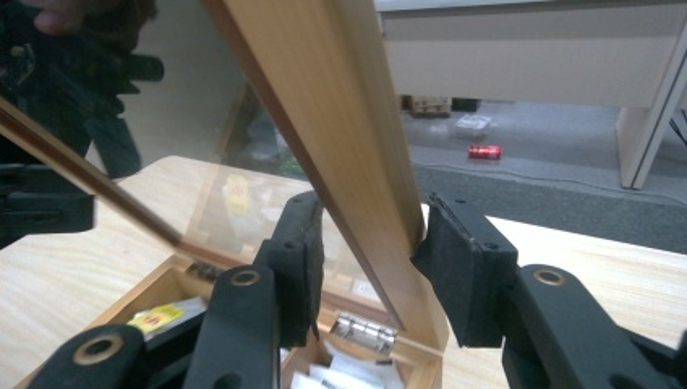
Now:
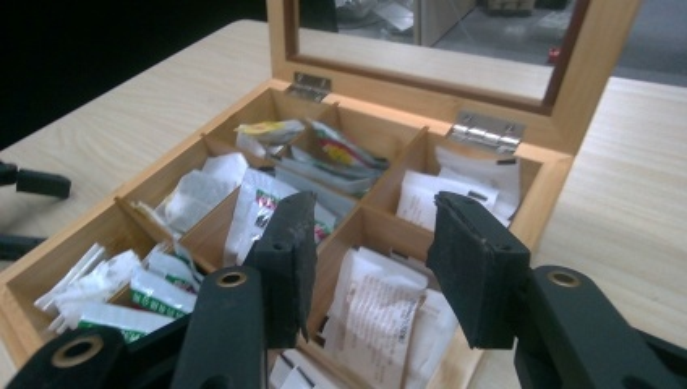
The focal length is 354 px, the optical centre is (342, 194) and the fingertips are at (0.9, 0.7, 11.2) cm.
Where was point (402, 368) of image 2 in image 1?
out of view
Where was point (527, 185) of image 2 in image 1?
[406, 380]
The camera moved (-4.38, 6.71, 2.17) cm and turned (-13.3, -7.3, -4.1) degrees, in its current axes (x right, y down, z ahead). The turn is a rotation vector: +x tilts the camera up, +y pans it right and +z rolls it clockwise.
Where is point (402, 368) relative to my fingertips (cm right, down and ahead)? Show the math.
In image 1: out of view, so can't triangulate
Depth by eye ≈ 15.5 cm
Right of the camera = (x - centre x) · depth / focal length = (402 - 342) · 15.5 / 354 = 2.6 cm
Down from the camera = (y - centre y) · depth / focal length = (368 - 194) · 15.5 / 354 = 7.6 cm
From the fingertips = (right, down, depth) - fingertips = (2.6, 7.6, 15.5) - (0.9, 0.7, 11.2) = (1.7, 6.9, 4.3) cm
Between the fingers? no
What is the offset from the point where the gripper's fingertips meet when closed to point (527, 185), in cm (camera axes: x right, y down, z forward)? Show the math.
In image 1: (406, 380)
Lens distortion: small
With the camera's turn undone = (406, 380) rotated by (13.3, 7.3, 4.1) degrees = (436, 294)
Parallax in y = 294 - 185 = 109 px
Pixels from centre = 294 - 194 = 100 px
Depth = (focal length · move down - pixels from centre · move ahead) / parallax = (354 · 6.71 - 100 · 2.17) / 109 = (2375.34 - 217) / 109 = 2158.34 / 109 = 19.8 cm
Right of the camera = (x - centre x) · depth / focal length = (527 - 342) · 19.8 / 354 = 10.3 cm
Down from the camera = (y - centre y) · depth / focal length = (185 - 194) · 19.8 / 354 = -0.5 cm
From the fingertips = (right, down, depth) - fingertips = (10.3, -0.5, 19.8) - (0.9, 0.7, 11.2) = (9.4, -1.2, 8.6) cm
Between the fingers? no
